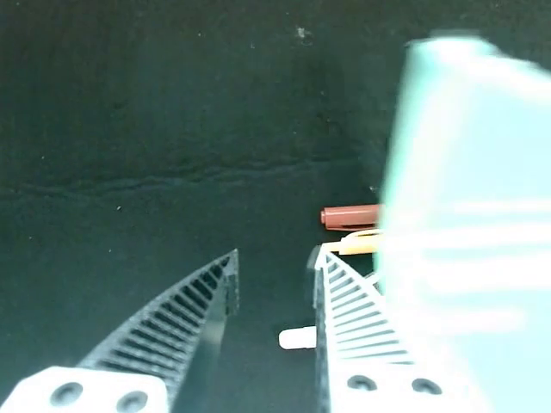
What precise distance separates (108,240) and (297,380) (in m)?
0.14

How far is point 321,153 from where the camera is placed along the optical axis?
23.9 centimetres

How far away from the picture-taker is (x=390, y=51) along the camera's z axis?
239mm

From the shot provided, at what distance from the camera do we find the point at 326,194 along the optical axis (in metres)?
0.24

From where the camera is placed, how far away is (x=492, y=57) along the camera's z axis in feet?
0.77

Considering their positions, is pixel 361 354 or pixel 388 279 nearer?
pixel 361 354

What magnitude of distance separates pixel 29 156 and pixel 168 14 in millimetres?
125

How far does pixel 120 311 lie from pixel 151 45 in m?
0.17

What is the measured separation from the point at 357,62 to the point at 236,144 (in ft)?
0.29

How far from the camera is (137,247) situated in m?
0.24

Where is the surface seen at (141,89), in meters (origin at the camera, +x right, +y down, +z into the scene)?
(-0.078, -0.071, 0.246)

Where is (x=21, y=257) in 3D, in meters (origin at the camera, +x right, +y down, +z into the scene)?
(-0.153, 0.035, 0.246)

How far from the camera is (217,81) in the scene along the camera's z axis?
244 millimetres

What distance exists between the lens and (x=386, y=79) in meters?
0.24

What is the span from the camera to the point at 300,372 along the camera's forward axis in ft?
0.77

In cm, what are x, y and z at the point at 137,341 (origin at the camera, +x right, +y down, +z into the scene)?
(-2.9, 3.2, 8.9)

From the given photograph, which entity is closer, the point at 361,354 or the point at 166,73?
the point at 361,354

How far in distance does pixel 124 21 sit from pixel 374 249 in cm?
21.1

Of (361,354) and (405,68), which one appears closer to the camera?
(361,354)

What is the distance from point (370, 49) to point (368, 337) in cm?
19.9

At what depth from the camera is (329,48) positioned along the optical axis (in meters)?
0.24
